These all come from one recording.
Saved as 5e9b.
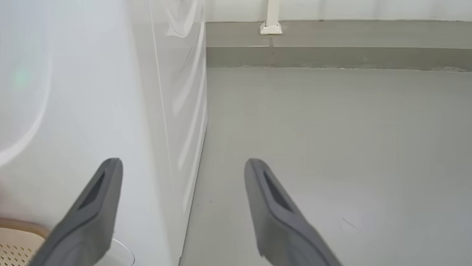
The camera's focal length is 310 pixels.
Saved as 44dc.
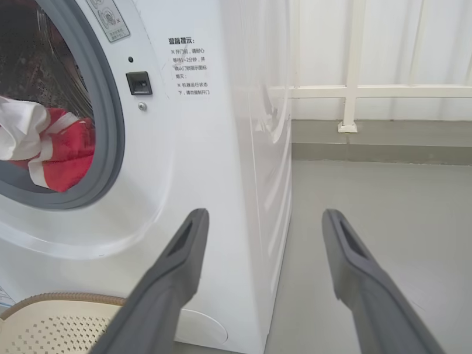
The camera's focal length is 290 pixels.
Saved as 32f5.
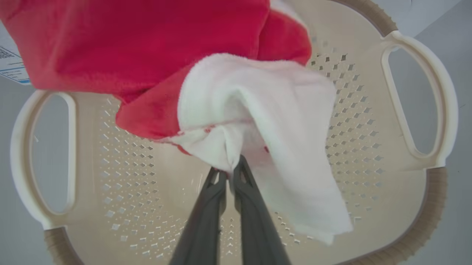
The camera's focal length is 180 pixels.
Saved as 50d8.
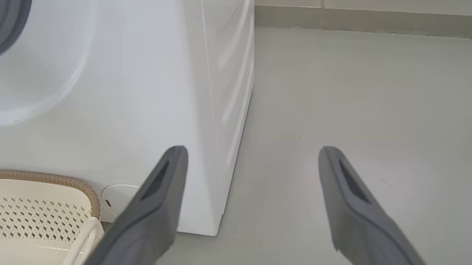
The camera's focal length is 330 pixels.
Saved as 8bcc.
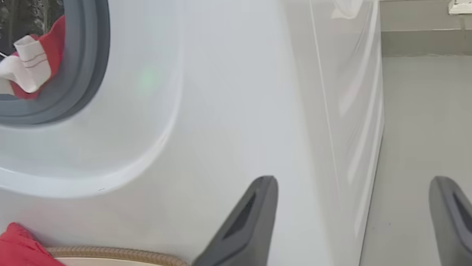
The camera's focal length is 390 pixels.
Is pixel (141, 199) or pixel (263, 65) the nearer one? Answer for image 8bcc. Pixel (263, 65)
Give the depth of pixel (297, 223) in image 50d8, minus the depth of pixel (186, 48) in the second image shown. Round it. 29cm
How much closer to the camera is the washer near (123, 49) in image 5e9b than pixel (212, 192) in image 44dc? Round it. 8cm
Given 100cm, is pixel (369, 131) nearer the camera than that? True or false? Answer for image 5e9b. True
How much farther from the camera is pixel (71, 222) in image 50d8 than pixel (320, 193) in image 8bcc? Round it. 17cm
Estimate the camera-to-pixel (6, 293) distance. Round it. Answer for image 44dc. Approx. 56cm
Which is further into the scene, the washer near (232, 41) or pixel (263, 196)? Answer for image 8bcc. The washer near (232, 41)
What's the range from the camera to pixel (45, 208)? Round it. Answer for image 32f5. Approx. 13cm
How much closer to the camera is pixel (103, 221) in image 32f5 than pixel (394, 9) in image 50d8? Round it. 74cm
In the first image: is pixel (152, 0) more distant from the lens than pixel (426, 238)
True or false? False
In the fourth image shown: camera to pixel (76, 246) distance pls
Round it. Approx. 35cm
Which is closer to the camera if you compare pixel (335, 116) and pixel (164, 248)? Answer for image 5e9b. Pixel (164, 248)
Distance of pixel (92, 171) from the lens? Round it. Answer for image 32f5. Approx. 17cm
